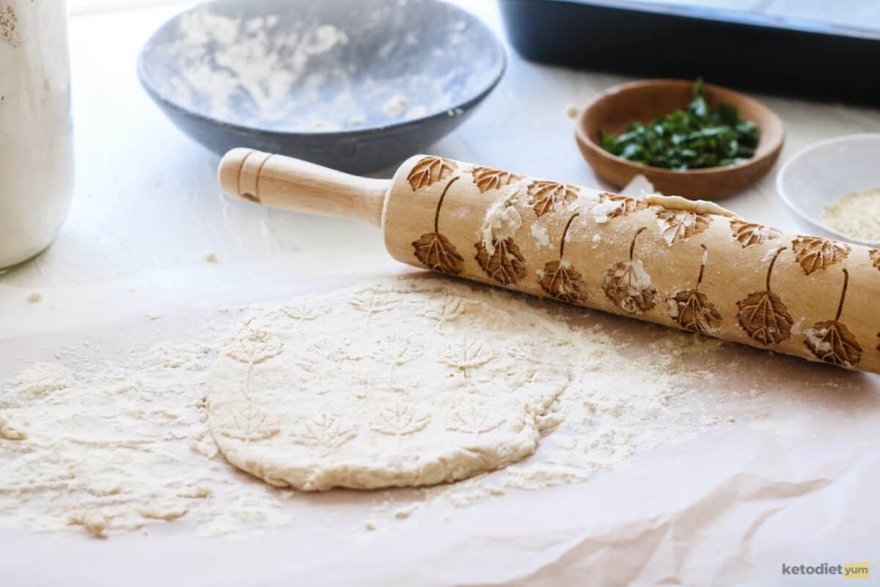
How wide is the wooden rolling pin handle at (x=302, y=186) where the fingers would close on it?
2.5cm
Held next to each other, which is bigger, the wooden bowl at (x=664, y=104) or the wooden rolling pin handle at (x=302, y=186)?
the wooden bowl
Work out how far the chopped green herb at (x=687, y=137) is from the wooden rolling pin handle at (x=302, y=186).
23.7cm
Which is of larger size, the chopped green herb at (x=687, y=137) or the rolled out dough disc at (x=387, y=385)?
the rolled out dough disc
